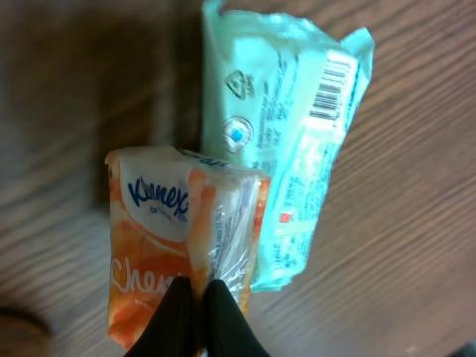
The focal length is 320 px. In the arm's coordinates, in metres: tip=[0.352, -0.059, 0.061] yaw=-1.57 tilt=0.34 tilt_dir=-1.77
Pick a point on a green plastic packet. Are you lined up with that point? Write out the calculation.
Green plastic packet: pixel (287, 77)
Going straight down, the gripper lands at: (157, 190)
Offset right in the picture: about 0.047 m
Offset up in the picture: about 0.052 m
Picture right, in the arm's axes = (cos(yaw), sin(yaw)) = (cos(-1.57), sin(-1.57)) = (0.001, -1.000)
Picture up, in the arm's axes = (-sin(yaw), cos(yaw)) = (1.000, 0.001)
Move = offset right * picture right + offset up * picture up = 0.047 * (0.001, -1.000) + 0.052 * (1.000, 0.001) = (0.052, -0.047) m
New position = tip + move = (0.352, -0.059) + (0.052, -0.047) = (0.404, -0.106) m
Distance to move = sqrt(0.052^2 + (-0.047)^2) = 0.070 m
Lined up (within 0.02 m)? 0.070 >= 0.02, so no
